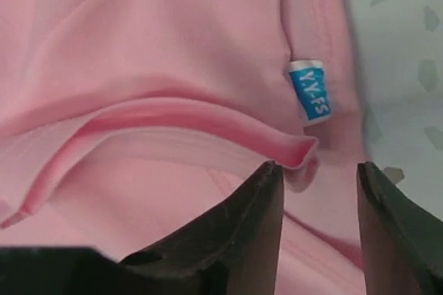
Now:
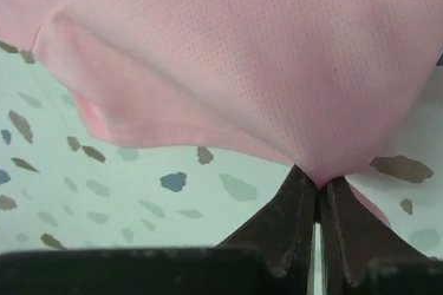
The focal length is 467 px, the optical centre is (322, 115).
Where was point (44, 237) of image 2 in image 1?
out of view
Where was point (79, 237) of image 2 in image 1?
out of view
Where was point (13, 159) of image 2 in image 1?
out of view
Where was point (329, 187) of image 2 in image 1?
on the gripper
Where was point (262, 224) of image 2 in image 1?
on the gripper
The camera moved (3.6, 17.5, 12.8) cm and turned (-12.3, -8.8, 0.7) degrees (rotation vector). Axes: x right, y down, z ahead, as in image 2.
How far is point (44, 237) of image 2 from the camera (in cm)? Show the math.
Match in image 1: out of view, so can't triangulate
Estimated depth ≈ 31.1 cm
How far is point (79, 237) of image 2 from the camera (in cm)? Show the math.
Match in image 1: out of view, so can't triangulate
Estimated depth ≈ 29.5 cm
